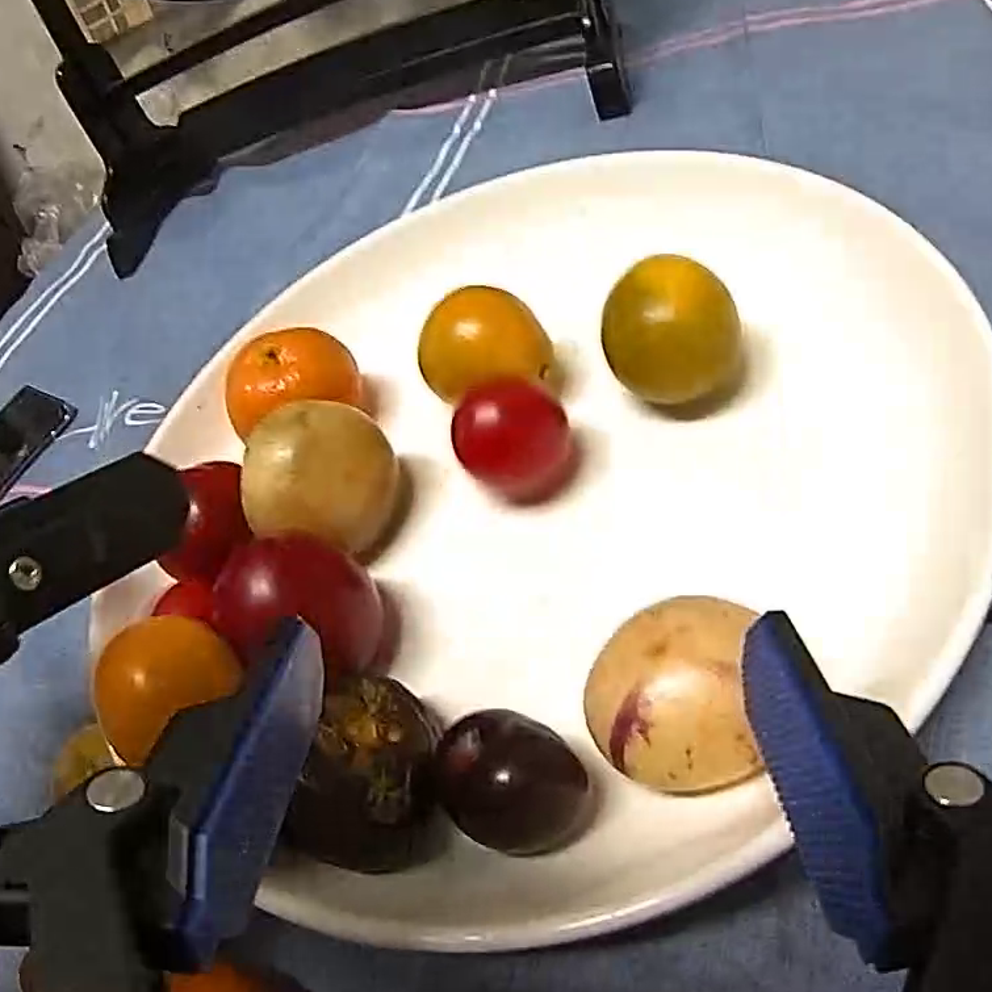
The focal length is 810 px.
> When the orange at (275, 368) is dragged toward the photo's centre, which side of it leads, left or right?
right
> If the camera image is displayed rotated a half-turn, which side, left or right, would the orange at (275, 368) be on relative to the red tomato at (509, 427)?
right
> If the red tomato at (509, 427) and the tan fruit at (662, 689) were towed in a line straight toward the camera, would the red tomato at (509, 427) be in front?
no
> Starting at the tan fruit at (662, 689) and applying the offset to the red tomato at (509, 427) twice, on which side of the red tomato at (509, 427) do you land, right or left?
left
